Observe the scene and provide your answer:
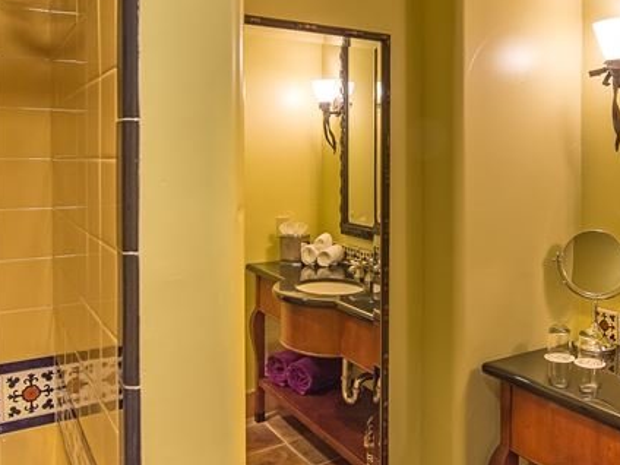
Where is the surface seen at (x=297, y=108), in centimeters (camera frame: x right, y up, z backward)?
(-2, 38, -175)

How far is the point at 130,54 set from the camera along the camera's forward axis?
2.39 feet

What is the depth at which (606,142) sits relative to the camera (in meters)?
1.86

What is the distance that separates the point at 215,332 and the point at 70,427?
77cm

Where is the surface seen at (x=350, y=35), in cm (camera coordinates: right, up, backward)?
(13, 62, -177)

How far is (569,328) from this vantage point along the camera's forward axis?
2.03m

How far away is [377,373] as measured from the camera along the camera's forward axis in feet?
6.39

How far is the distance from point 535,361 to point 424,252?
0.49 meters

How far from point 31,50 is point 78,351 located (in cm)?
76

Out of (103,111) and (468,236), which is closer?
(103,111)

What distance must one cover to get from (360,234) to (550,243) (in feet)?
2.22

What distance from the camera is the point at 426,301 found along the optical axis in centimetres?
196

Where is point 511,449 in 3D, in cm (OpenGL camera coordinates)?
(62, -65, -181)

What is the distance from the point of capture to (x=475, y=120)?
176 centimetres

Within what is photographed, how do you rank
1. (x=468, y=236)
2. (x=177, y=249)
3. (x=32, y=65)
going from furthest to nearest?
(x=468, y=236) > (x=32, y=65) > (x=177, y=249)

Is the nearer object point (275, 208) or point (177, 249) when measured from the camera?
point (177, 249)

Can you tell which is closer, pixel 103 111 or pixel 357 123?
pixel 103 111

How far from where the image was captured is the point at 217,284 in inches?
31.1

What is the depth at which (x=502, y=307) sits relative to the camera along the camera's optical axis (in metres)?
1.88

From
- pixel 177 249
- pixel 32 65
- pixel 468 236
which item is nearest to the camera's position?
pixel 177 249

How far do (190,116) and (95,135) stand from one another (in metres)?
0.26

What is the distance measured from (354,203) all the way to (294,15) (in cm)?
61

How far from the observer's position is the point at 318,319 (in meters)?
1.92
